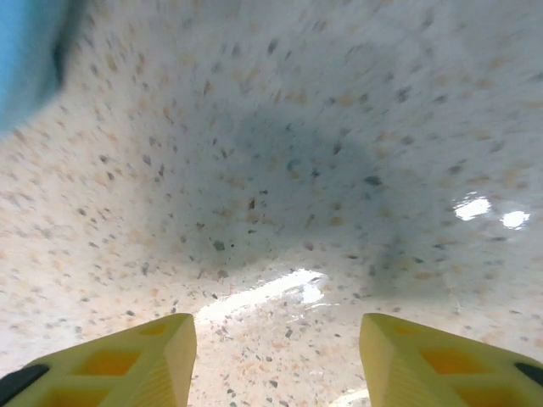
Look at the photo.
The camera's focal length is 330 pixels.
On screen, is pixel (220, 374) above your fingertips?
No.
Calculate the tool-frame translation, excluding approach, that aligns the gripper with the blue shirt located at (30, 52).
Move the gripper 61 mm left and 71 mm up.
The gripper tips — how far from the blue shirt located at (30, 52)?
It measures 96 mm.
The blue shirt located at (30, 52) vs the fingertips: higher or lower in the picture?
The blue shirt located at (30, 52) is higher in the picture.
